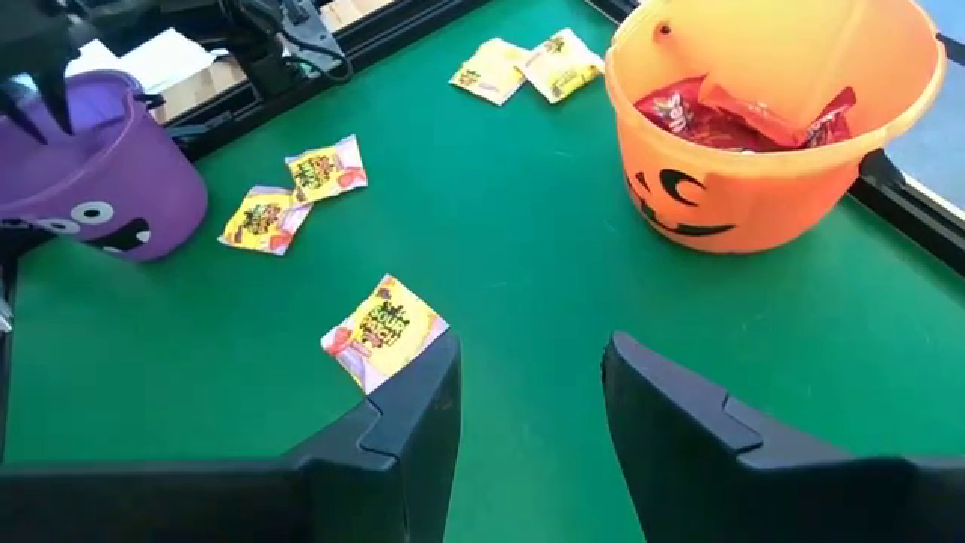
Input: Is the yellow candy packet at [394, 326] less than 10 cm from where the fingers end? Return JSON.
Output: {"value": false}
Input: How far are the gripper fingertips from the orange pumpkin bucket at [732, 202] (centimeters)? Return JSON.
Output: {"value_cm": 23.7}
